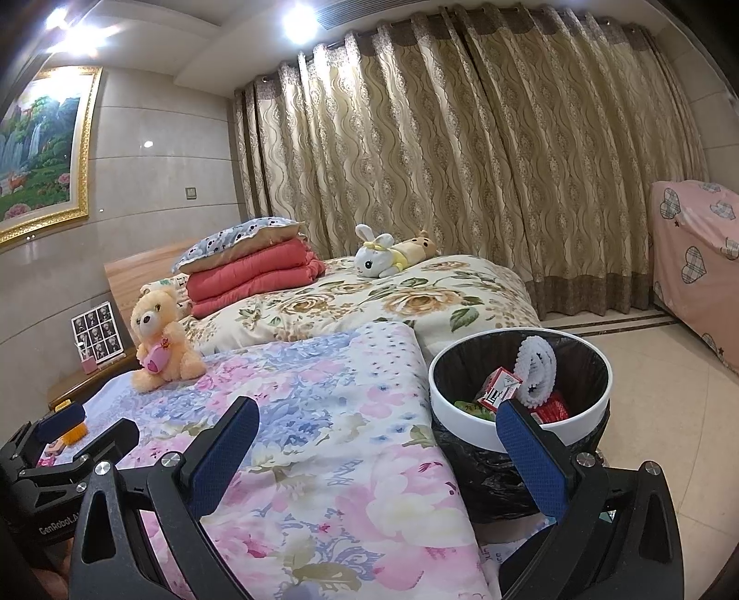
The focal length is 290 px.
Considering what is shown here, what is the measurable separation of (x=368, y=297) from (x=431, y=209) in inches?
40.04

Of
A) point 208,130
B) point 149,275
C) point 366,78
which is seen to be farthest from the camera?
point 208,130

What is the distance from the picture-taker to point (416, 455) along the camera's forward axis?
223 millimetres

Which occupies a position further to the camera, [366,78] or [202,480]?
[366,78]

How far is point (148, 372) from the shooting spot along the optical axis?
1.501 feet

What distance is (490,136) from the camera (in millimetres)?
1262

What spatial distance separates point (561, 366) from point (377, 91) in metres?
1.861

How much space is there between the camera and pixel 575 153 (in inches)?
45.10

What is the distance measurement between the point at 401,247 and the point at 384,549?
996 millimetres

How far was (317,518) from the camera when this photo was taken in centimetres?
17.5

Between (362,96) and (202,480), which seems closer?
(202,480)

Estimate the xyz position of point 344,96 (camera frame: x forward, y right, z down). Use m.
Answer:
(1.462, -0.205, -1.467)

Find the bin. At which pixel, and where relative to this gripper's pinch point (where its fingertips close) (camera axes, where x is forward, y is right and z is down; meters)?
[477, 432], offset (0.075, 0.081, 0.057)

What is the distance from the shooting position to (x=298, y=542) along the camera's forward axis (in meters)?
0.152

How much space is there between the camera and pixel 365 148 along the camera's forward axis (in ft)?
5.118

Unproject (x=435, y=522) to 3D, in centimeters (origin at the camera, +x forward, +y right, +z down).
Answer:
(15.4, 4.1, 14.1)

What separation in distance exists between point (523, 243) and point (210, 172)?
7.119 feet

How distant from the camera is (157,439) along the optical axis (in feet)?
0.944
